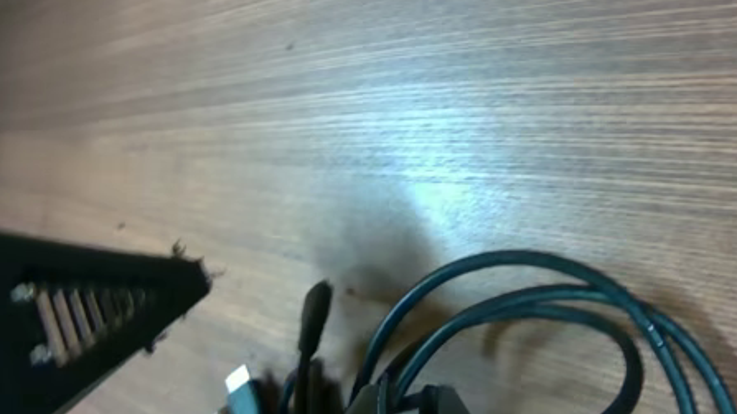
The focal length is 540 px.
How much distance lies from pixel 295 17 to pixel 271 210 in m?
0.118

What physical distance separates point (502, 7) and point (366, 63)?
0.079m

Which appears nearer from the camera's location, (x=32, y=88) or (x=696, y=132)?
(x=696, y=132)

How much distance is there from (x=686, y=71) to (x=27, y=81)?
24.55 inches

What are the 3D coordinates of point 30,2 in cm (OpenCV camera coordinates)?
(-36.8, -22.4, 61.5)

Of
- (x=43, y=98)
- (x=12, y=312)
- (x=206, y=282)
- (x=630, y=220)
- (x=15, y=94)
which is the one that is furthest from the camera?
(x=15, y=94)

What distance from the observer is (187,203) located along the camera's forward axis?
370 millimetres

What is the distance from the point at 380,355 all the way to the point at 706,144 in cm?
15.3

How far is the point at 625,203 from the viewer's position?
0.194 meters

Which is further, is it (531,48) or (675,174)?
(531,48)

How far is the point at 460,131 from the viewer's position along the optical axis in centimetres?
24.4

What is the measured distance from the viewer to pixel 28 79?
0.584 metres

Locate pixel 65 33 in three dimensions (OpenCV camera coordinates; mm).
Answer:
(-294, -169, 544)

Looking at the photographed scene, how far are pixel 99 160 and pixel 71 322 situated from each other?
30.9cm

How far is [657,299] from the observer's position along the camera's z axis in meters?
0.182

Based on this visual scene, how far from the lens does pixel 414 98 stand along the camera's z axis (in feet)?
0.865

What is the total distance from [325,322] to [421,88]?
4.85 inches

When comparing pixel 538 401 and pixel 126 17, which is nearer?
pixel 538 401

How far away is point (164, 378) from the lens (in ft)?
1.176

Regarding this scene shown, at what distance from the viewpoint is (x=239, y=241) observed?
33.1 cm

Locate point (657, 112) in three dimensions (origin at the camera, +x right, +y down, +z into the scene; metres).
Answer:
(0.108, -0.035, 0.192)

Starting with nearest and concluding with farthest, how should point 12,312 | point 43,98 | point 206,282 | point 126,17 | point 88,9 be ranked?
1. point 12,312
2. point 206,282
3. point 126,17
4. point 88,9
5. point 43,98

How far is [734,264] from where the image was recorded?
16.9cm
